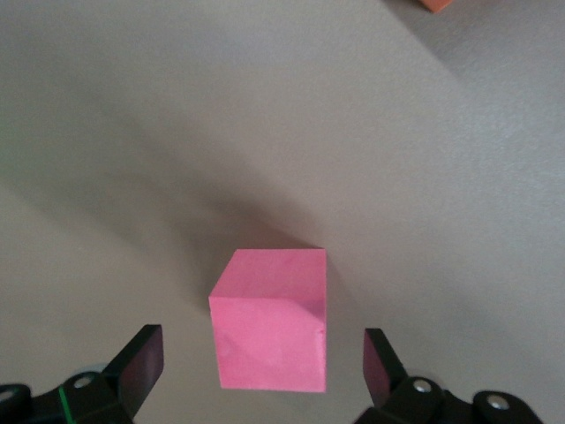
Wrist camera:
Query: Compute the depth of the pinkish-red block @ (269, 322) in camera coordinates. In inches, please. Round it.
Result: The pinkish-red block @ (269, 322) sits about 7 inches away.
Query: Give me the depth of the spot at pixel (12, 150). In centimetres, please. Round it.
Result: That's 22 centimetres.
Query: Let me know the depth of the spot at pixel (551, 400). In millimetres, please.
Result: Roughly 239 millimetres.
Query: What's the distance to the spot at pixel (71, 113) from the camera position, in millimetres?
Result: The camera is 209 millimetres from the spot at pixel (71, 113).
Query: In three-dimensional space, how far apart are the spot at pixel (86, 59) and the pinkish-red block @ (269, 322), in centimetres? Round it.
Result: About 18 centimetres, straight-line.
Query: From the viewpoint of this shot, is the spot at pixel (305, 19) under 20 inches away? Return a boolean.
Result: true
